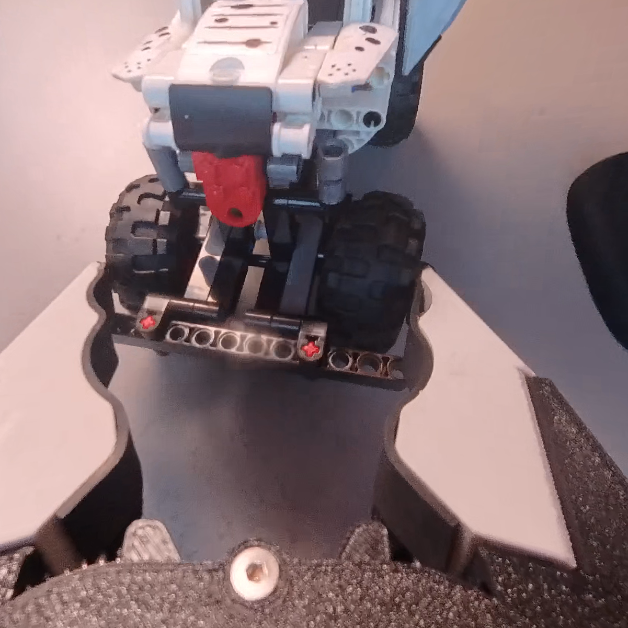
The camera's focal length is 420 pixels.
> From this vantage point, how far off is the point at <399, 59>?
I'd estimate 13.8 cm.
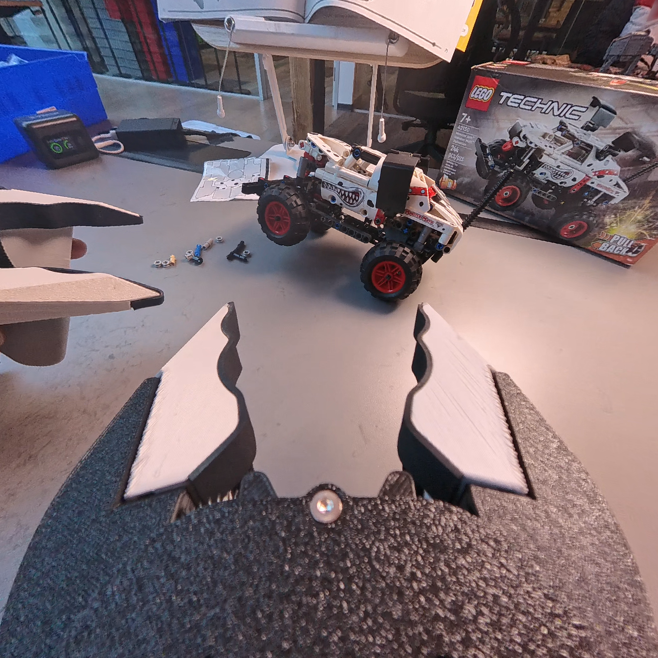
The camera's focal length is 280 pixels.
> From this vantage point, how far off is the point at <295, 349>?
I'd estimate 23.2 cm.
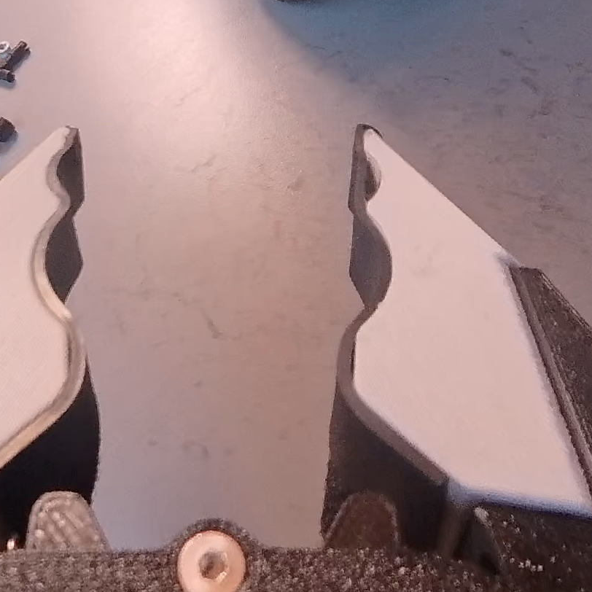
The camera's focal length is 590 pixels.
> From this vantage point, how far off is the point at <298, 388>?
I'd estimate 17.4 cm.
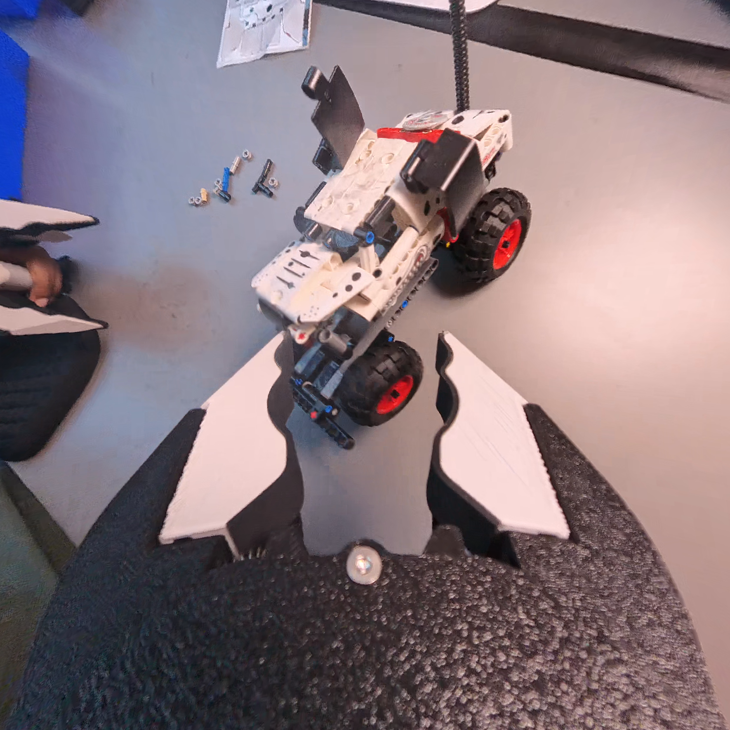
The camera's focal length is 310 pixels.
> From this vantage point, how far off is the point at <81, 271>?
I'd estimate 35.8 cm.
